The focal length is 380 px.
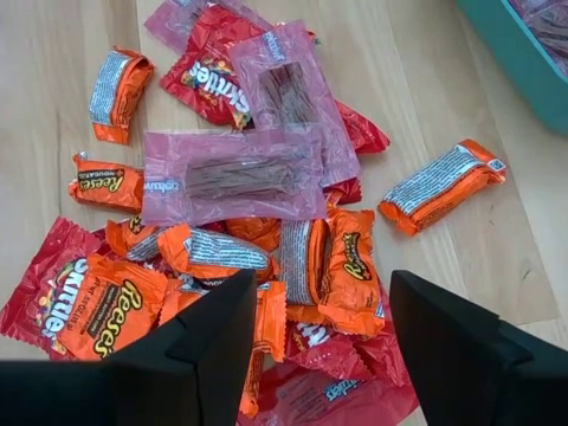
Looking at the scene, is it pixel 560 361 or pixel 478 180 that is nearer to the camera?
pixel 560 361

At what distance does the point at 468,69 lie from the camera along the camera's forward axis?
0.841 ft

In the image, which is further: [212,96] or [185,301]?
[212,96]

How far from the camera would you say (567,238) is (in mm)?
224

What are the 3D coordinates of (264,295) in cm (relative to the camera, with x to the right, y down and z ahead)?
(-1.1, 4.6, 21.0)

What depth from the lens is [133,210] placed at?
25.9 cm

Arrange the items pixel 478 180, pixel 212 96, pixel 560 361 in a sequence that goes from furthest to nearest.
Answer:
pixel 212 96 > pixel 478 180 > pixel 560 361

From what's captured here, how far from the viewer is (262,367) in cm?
22.6

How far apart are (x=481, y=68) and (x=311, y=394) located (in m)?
0.24

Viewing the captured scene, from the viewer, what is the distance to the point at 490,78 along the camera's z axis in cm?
25.3

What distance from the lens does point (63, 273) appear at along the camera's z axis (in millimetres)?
237

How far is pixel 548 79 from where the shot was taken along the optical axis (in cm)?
20.4

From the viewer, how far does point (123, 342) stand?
0.737 feet

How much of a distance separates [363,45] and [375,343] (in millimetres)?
202

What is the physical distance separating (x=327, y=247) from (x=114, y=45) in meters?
0.23

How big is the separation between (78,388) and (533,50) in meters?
0.25

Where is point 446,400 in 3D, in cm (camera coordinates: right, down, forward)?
(3.2, 3.7, 7.4)
